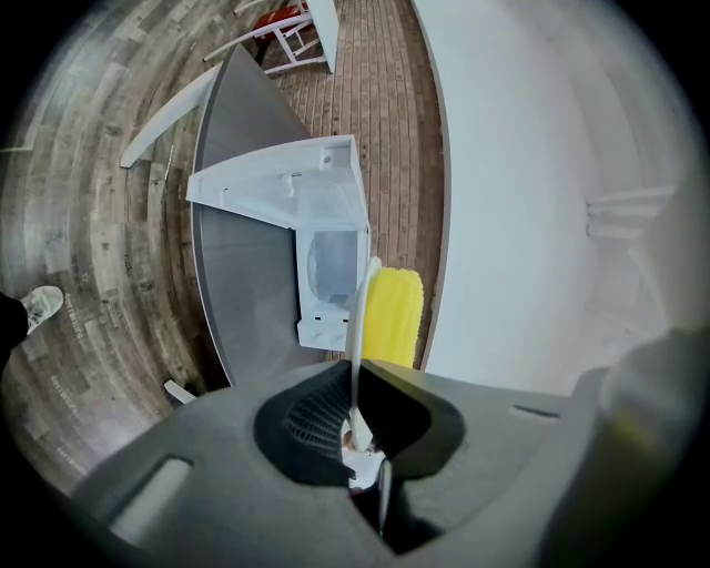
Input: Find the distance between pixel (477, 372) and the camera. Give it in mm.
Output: Pixel (477, 372) sits about 991 mm away.
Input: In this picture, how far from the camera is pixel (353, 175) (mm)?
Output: About 163 mm.
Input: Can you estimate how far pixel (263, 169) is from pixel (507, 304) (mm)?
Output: Estimated: 1287 mm.
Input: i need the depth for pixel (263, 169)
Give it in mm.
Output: 144 mm or so.
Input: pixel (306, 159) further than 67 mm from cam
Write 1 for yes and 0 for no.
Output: 1
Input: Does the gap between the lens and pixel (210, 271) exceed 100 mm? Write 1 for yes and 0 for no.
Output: 1
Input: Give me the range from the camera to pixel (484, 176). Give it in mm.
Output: 676 mm or so.
